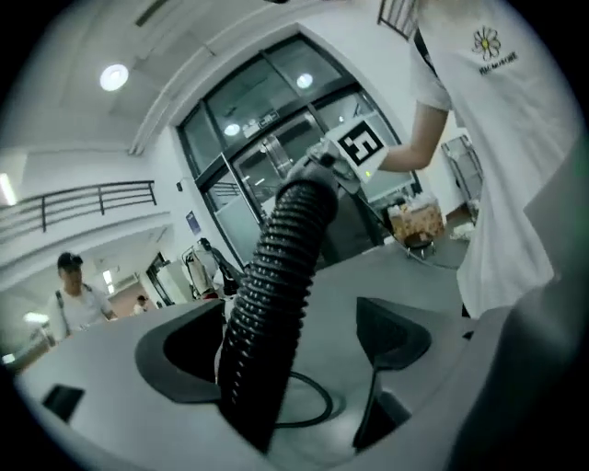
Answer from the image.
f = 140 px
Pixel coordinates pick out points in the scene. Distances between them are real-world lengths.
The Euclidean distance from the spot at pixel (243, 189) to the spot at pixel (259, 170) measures 1.5 feet.
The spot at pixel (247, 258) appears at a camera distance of 9.4 feet.
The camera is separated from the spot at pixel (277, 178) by 7.3 feet.
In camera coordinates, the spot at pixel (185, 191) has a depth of 7.9 feet.
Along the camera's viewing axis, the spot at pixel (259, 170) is 7.4 feet out.
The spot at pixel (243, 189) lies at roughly 7.8 feet from the camera.
